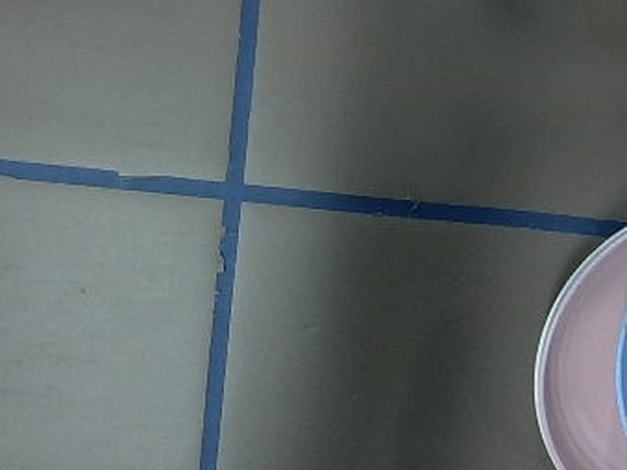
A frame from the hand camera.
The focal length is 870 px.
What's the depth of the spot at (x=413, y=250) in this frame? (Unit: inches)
Looks like 19.3in.
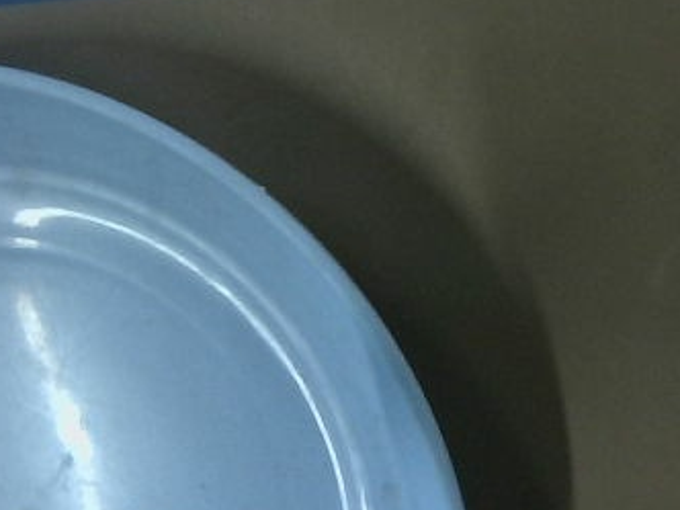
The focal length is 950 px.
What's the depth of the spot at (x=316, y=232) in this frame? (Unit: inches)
Looks like 7.4in.
